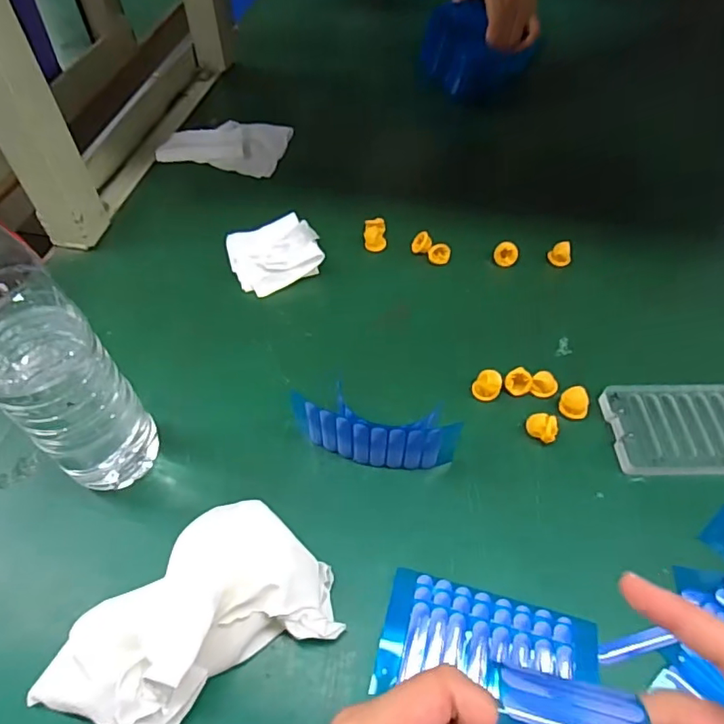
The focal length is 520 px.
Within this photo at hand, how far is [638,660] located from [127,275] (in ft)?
1.599

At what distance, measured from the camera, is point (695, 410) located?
392 millimetres

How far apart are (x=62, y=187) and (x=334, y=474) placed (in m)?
0.345

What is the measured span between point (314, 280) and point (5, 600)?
332 mm

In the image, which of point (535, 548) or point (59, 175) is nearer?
point (535, 548)

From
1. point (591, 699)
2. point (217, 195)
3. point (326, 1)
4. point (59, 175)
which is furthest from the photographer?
point (326, 1)

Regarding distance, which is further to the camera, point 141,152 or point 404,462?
point 141,152

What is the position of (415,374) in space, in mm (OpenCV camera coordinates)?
(43, 10, 427)

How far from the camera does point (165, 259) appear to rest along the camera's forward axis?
0.509 meters

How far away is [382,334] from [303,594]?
0.756 feet

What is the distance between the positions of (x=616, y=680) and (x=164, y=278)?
45.9cm

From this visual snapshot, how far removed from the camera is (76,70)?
0.724 metres

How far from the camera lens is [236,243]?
495mm

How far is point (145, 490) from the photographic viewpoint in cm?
35.9

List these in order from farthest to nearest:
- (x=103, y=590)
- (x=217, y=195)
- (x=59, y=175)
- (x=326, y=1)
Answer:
(x=326, y=1) > (x=217, y=195) > (x=59, y=175) > (x=103, y=590)

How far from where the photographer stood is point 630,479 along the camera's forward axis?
36.8 cm

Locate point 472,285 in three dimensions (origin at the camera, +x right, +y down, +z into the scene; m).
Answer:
(0.100, -0.069, 0.484)

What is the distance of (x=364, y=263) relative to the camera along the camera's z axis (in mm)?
502

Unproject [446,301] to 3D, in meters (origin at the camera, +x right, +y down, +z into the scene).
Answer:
(0.075, -0.054, 0.473)

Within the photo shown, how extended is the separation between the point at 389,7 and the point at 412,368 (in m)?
0.812

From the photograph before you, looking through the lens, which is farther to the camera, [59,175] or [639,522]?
[59,175]

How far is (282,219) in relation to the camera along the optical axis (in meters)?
0.499

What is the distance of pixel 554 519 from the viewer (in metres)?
0.349
